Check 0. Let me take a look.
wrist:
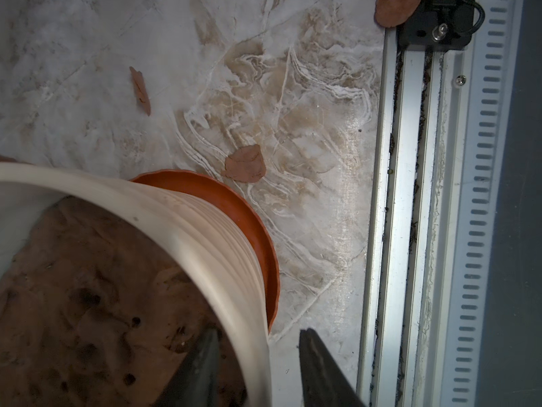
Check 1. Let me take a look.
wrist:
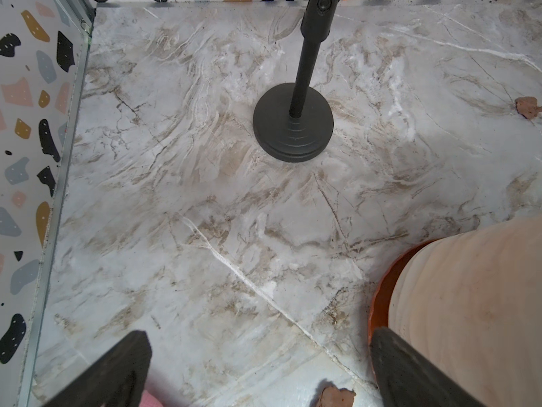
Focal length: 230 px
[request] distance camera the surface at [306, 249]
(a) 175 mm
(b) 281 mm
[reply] (b)
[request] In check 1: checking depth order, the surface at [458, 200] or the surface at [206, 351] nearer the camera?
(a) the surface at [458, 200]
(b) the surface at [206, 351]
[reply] (b)
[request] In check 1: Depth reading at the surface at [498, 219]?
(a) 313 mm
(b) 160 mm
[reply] (a)
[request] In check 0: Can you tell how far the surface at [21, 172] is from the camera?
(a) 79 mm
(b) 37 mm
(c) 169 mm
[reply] (a)
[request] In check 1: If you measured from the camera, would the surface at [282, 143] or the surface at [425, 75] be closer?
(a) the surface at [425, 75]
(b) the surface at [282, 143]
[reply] (b)
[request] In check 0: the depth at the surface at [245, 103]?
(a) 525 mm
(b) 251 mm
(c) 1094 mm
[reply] (b)
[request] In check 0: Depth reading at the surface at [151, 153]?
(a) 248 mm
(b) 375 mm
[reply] (a)
